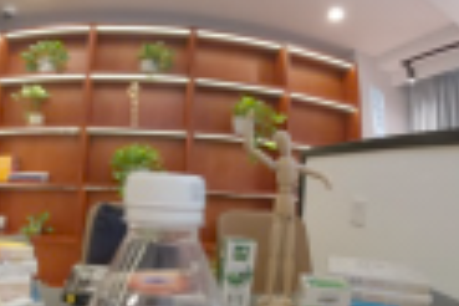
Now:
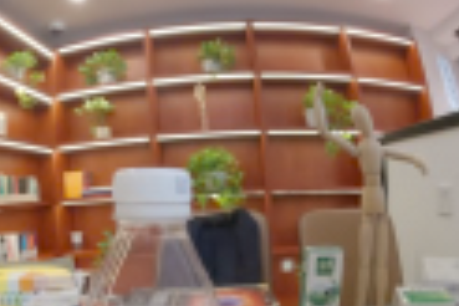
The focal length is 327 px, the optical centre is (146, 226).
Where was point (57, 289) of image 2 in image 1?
[19, 259]
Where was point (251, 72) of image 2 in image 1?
[187, 77]
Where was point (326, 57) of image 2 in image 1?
[262, 71]
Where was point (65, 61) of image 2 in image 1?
[9, 46]
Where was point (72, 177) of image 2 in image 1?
[1, 160]
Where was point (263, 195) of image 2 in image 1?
hidden
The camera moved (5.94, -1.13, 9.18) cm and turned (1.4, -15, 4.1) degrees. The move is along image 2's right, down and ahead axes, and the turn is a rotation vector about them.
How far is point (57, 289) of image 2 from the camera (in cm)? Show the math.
In image 1: (19, 259)
Lens distortion: too large to triangulate
Depth by eye ≈ 44.3 cm
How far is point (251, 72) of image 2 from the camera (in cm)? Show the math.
In image 1: (187, 77)
Lens distortion: too large to triangulate
Depth by eye ≈ 210.1 cm
